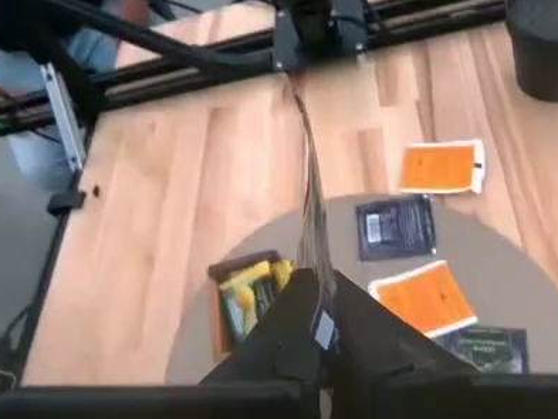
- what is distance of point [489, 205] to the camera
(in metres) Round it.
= 0.45
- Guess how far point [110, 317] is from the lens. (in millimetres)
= 521
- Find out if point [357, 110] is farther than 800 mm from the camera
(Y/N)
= N
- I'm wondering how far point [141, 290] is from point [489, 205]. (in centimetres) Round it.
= 38
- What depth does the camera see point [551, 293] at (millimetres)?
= 393
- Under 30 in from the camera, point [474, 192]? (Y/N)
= Y
